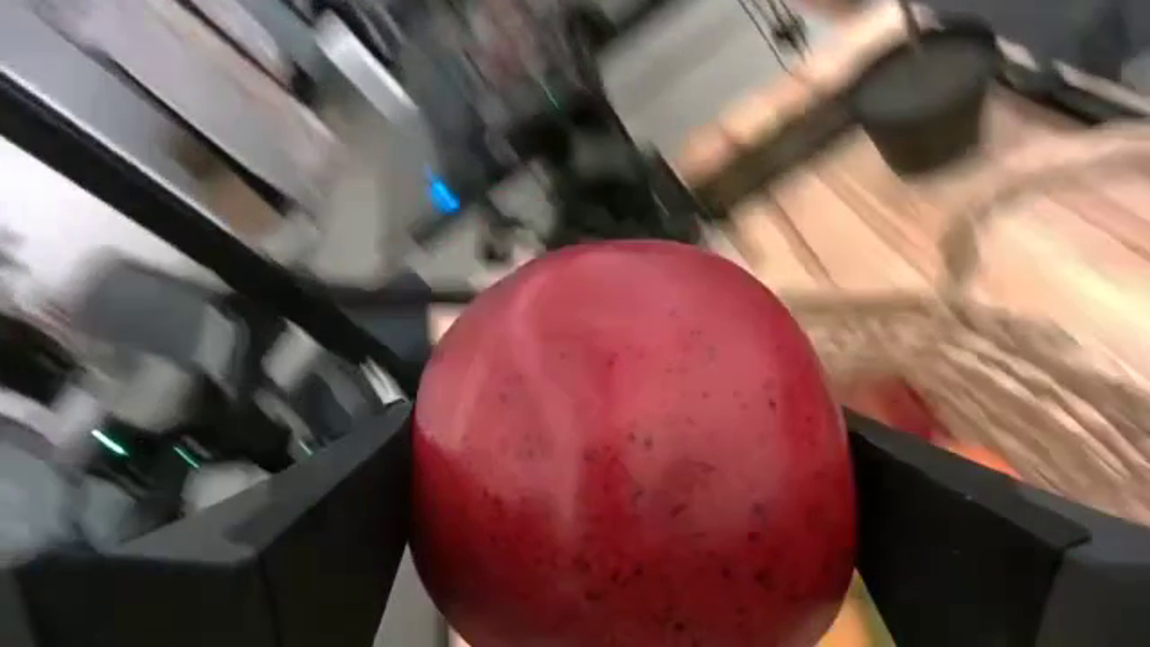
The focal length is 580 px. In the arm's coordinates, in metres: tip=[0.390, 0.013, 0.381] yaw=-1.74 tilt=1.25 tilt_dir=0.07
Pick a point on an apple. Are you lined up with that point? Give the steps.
Apple: pixel (633, 444)
Spot straight below the gripper: (627, 425)
Offset right in the image ≈ 0.013 m
Offset up in the image ≈ -0.023 m
Image right, in the arm's axes = (cos(yaw), sin(yaw)) = (cos(-1.74), sin(-1.74)) = (-0.168, -0.986)
Image up, in the arm's axes = (-sin(yaw), cos(yaw)) = (0.986, -0.168)
Move = offset right × image right + offset up × image up = 0.013 × (-0.168, -0.986) + (-0.023) × (0.986, -0.168) = (-0.025, -0.009) m
New position = tip + move = (0.390, 0.013) + (-0.025, -0.009) = (0.365, 0.004) m
Length of the move = √((-0.025)² + (-0.009)²) = 0.027 m
Lined up (within 0.02 m)? 0.027 ≥ 0.02, so no
